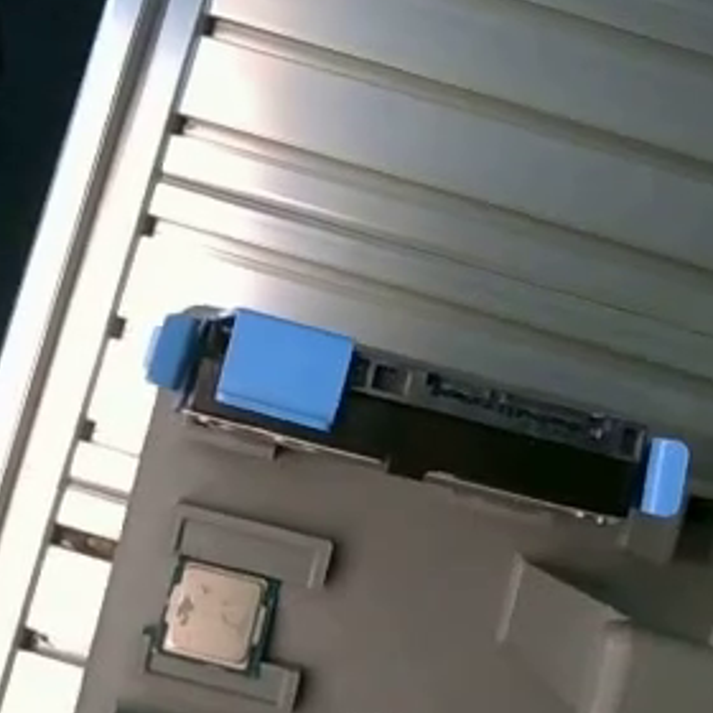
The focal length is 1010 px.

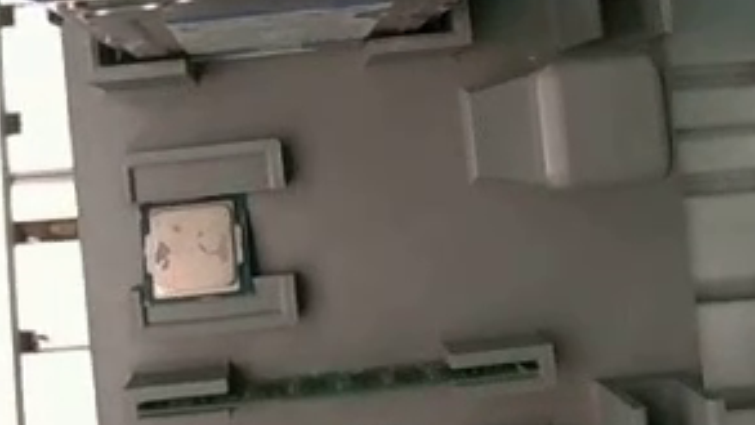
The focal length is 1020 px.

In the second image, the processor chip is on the left.
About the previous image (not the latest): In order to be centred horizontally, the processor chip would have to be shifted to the right.
